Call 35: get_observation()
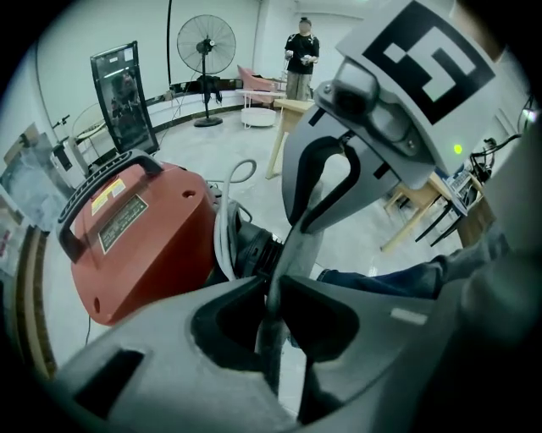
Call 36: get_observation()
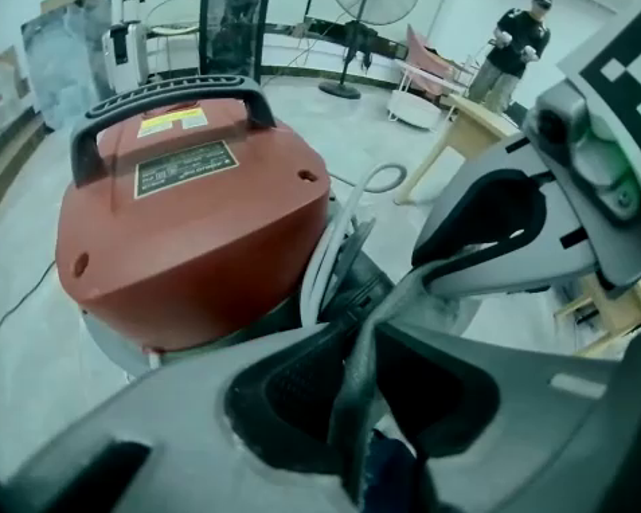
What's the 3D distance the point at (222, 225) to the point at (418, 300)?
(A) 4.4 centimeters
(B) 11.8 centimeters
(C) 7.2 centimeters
(B) 11.8 centimeters
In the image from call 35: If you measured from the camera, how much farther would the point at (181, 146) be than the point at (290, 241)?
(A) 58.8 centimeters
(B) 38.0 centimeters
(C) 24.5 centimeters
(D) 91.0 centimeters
(D) 91.0 centimeters
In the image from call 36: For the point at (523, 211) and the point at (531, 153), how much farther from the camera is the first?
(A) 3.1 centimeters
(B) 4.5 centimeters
(A) 3.1 centimeters
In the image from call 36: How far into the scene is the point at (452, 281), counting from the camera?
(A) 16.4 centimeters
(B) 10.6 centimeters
(B) 10.6 centimeters
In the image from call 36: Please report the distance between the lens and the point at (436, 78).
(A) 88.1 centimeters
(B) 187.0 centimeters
(A) 88.1 centimeters
